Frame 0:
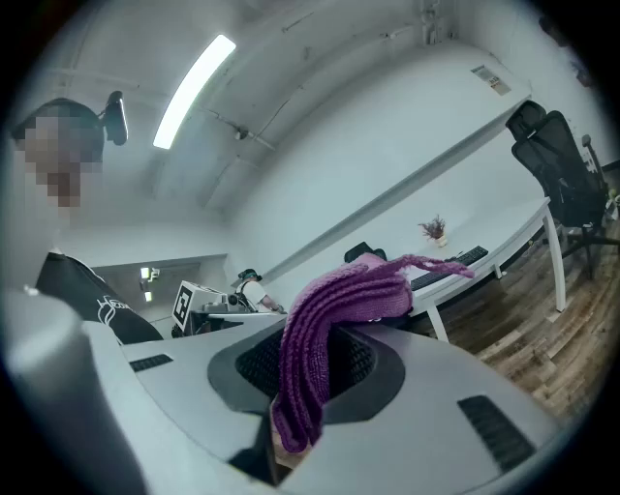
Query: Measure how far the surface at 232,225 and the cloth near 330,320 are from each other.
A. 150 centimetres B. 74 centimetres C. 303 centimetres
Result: C.
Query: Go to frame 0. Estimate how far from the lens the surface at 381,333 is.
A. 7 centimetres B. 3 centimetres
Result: A.
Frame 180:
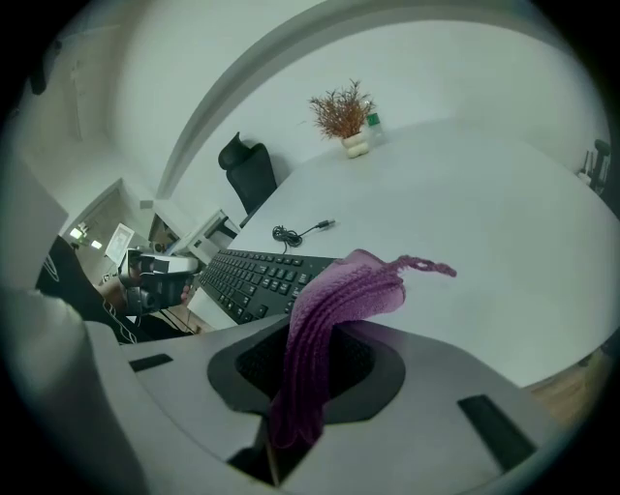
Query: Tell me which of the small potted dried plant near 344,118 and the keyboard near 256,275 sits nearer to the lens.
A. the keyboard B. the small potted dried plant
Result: A.
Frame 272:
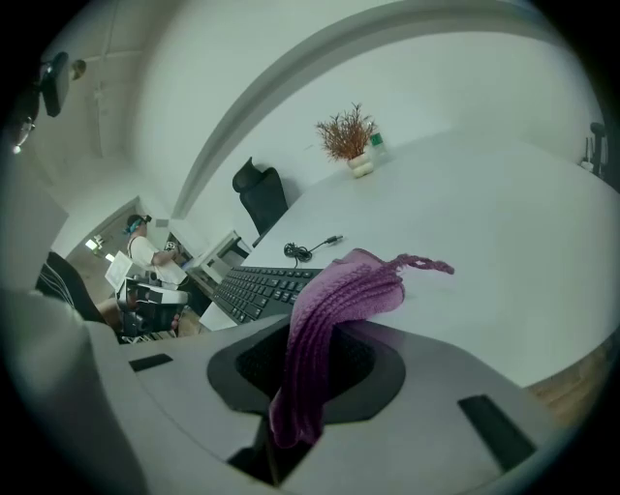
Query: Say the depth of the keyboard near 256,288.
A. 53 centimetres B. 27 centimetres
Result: B.
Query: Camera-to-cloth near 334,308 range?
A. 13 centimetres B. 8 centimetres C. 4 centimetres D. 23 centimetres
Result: B.
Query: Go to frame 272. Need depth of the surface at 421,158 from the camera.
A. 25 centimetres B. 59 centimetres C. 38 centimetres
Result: C.
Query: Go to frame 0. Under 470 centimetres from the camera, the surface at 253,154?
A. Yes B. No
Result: A.
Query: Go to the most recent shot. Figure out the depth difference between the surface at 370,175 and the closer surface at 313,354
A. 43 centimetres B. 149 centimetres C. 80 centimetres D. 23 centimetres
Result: A.
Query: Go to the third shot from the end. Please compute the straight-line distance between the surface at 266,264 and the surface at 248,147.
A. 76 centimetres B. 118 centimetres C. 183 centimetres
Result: C.
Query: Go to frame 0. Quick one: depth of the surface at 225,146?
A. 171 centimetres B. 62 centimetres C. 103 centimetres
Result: A.
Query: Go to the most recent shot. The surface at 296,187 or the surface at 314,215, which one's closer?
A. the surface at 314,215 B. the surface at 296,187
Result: A.
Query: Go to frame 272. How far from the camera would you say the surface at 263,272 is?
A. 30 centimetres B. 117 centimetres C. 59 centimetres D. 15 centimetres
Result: A.
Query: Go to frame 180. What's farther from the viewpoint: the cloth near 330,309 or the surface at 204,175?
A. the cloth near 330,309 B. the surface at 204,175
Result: B.
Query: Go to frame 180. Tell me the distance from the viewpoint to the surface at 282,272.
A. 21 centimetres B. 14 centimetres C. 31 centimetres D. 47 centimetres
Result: A.
